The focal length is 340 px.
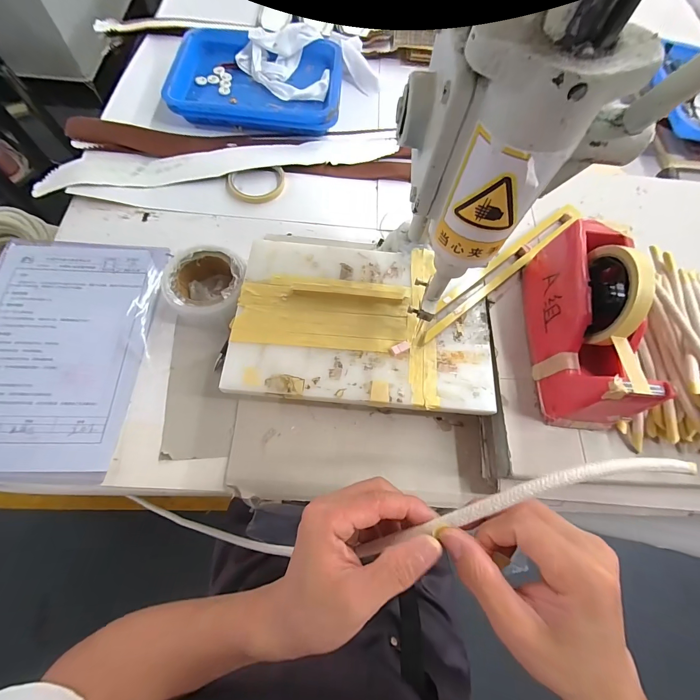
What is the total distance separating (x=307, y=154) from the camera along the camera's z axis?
0.554 m

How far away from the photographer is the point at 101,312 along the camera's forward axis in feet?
1.418

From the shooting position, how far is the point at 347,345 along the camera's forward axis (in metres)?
0.385

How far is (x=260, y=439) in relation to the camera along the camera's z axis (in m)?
0.395

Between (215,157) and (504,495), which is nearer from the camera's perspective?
(504,495)

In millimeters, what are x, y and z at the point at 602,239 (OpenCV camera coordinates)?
(255, -111, 340)

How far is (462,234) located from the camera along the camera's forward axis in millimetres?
238

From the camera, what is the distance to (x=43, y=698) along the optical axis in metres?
0.226

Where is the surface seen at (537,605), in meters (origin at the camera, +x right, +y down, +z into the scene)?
(0.109, 0.149, 0.196)

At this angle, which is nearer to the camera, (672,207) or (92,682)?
(92,682)

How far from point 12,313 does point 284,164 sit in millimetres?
426

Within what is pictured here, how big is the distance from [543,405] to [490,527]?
19.4 centimetres

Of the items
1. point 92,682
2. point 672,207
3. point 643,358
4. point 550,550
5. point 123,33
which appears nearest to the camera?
point 550,550

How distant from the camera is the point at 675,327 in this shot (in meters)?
0.354

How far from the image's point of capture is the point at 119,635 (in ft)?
0.892

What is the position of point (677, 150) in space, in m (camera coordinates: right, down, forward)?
(0.581, -0.354, 0.598)

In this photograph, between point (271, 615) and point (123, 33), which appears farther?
point (123, 33)

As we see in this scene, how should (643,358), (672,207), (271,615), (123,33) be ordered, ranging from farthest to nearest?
1. (123,33)
2. (672,207)
3. (643,358)
4. (271,615)

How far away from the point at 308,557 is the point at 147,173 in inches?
22.86

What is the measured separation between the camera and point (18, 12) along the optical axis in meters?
1.148

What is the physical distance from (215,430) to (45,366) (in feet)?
0.725

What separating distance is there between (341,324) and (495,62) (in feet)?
0.899

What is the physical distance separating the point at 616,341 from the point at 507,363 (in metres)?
0.104
